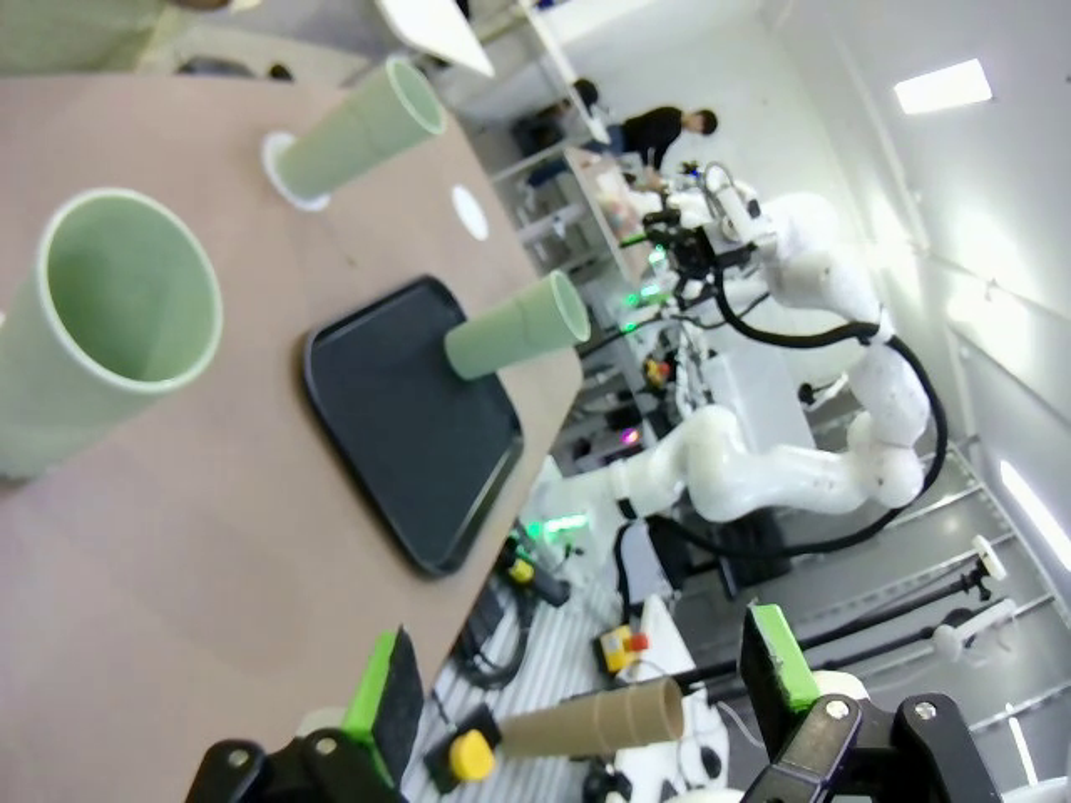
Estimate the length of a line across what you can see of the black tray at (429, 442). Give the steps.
True size ≈ 26.0 cm
Edge pixels: (361, 309), (477, 530)
Size in the image = √((477 - 361)² + (530 - 309)²) = 250 px
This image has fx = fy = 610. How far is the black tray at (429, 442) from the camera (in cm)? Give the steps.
Distance from the camera = focal length · true size / size in the image = 610 · 26.0 / 250 = 63.4 cm
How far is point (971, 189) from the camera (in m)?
2.456
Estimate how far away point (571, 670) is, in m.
1.037
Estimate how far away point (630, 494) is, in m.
1.078
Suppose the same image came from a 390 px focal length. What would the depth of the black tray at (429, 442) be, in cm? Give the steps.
Distance from the camera = focal length · true size / size in the image = 390 · 26.0 / 250 = 40.6 cm
